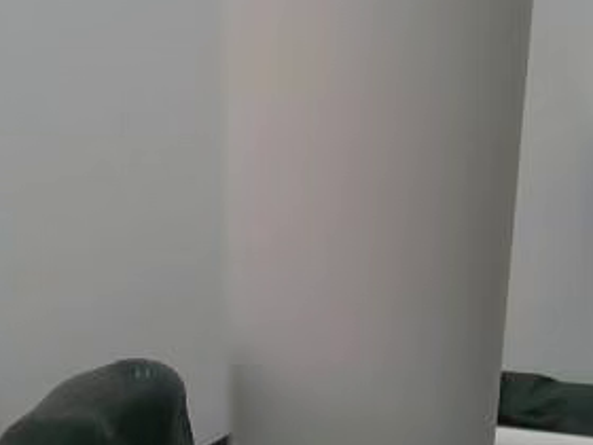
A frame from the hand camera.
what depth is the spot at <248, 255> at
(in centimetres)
9.7 centimetres
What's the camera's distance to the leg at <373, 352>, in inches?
3.6 inches
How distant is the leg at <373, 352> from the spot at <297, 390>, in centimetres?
1.0 centimetres
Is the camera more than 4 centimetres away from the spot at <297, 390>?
yes
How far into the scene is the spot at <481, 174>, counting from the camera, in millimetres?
95 millimetres
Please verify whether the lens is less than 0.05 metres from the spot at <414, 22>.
no
